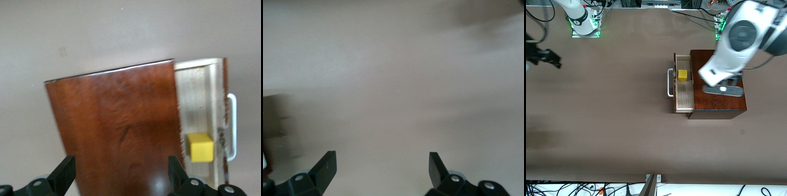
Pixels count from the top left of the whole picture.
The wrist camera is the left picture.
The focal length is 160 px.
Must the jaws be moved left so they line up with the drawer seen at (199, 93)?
No
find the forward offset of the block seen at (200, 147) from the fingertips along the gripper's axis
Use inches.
7.1 inches
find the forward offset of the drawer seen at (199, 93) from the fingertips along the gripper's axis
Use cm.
21.5 centimeters
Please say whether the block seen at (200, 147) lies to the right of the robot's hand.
Yes
